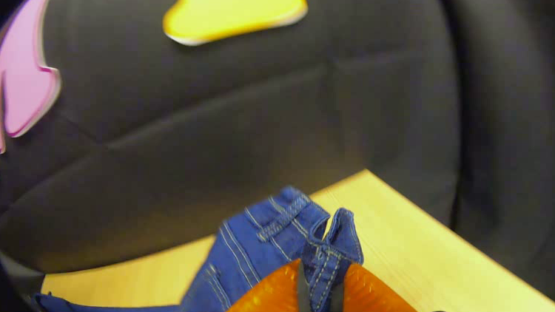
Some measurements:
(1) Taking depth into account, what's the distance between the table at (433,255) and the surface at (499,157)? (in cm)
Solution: Around 30.9 centimeters
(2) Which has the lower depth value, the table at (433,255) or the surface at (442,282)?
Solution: The surface at (442,282)
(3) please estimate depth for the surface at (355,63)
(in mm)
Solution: Around 279 millimeters
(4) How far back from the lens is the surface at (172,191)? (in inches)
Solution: Around 11.1 inches
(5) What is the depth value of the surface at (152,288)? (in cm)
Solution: Around 26.8 centimeters
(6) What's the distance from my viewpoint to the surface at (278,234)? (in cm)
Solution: Around 18.4 centimeters
